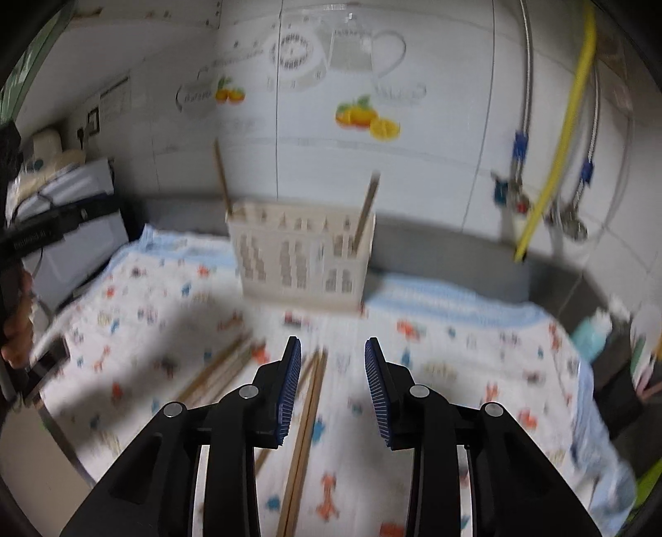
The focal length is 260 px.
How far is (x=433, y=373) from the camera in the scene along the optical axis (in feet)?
0.995

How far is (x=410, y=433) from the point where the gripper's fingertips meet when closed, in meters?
0.070

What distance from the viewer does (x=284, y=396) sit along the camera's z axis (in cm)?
7.8

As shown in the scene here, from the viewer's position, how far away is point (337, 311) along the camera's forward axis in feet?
1.246

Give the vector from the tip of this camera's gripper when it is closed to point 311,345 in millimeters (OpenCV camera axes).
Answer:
(-27, 50, 206)

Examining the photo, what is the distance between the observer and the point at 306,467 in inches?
8.15

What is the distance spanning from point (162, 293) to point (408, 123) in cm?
50.0

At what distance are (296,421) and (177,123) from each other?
0.570 m

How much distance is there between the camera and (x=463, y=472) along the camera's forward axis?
7.55 inches

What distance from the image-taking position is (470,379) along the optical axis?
0.955 feet

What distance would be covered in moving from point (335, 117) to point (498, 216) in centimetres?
31.4

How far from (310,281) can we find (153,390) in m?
0.268

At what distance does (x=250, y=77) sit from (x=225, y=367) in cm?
45.3

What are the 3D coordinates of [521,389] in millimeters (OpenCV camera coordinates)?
(277, 157, 268)

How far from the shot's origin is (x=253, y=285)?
37.8cm

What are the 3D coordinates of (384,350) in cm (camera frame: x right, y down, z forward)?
(7.3, 9.5, 33.2)

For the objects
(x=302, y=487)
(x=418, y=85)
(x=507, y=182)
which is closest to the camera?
(x=302, y=487)

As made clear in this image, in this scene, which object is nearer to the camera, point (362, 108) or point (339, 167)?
point (362, 108)

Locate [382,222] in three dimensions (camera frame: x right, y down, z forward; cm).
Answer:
(8.4, -9.5, 40.0)

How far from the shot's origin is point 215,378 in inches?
11.10

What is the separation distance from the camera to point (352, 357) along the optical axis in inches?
12.73

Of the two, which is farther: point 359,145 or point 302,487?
point 359,145

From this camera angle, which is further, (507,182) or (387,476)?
(507,182)

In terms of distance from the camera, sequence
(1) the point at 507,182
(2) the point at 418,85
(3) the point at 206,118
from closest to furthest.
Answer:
(2) the point at 418,85
(1) the point at 507,182
(3) the point at 206,118

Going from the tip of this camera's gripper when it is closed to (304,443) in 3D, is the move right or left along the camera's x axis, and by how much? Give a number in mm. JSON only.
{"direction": "left", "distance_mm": 29}

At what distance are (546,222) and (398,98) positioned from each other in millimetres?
333

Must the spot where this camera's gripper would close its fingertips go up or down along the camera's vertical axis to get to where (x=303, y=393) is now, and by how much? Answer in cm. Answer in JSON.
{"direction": "down", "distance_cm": 9.6}
